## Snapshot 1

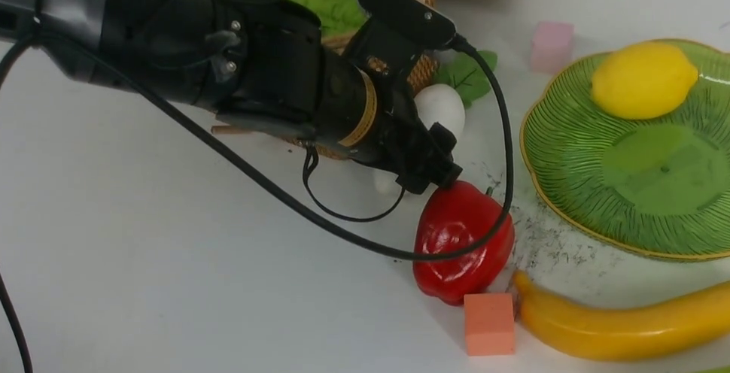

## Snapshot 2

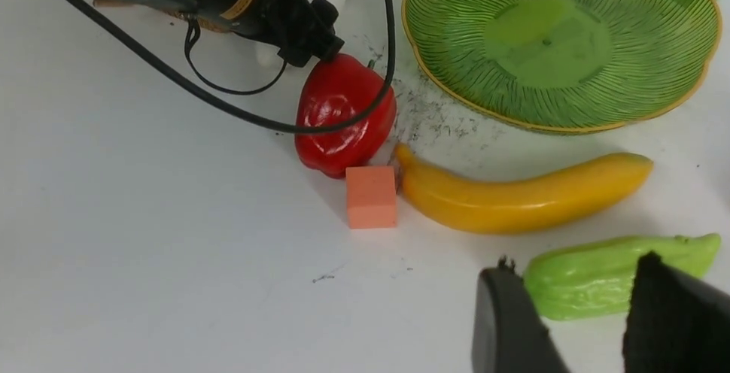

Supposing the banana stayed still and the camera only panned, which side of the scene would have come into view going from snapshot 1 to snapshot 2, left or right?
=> Right
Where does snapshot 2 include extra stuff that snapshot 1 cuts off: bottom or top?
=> Bottom
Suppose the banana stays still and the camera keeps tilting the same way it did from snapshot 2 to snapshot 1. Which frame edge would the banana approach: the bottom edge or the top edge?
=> The bottom edge
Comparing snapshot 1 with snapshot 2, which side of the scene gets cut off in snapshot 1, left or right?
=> Right
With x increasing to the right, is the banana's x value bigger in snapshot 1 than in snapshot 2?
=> Yes
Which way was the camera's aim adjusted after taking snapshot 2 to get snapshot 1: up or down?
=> Up
